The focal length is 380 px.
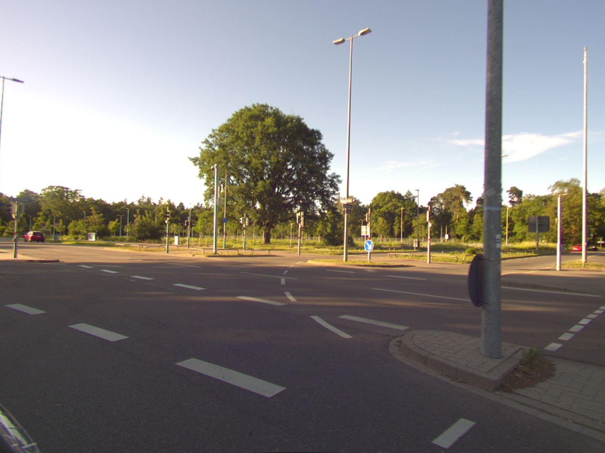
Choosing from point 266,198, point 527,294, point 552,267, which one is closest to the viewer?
point 527,294

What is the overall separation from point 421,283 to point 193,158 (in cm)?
4871

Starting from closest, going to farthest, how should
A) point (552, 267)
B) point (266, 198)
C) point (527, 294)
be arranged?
point (527, 294)
point (552, 267)
point (266, 198)

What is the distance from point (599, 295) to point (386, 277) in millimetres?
5756

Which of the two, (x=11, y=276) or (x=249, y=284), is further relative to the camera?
(x=11, y=276)

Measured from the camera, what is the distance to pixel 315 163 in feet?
170

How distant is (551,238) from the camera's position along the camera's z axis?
78.6m

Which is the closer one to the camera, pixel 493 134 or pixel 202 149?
pixel 493 134

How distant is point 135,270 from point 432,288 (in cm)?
1118

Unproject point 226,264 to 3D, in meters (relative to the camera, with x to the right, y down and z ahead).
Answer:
(-3.73, 1.80, 18.39)

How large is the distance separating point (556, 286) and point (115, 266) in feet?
54.1

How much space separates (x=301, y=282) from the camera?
454 inches

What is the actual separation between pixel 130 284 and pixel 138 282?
385mm

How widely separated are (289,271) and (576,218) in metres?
85.2

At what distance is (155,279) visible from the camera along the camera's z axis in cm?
1198

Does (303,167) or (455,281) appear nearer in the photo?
(455,281)

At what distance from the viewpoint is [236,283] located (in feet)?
36.0

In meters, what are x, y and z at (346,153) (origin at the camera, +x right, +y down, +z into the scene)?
(2.40, -3.84, 20.38)

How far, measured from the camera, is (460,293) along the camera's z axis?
959 centimetres

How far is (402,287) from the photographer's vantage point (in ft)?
35.3

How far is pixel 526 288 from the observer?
432 inches

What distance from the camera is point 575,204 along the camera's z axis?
7797 centimetres

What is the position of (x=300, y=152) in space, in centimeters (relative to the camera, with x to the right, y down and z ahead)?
(-24, -951, 4957)
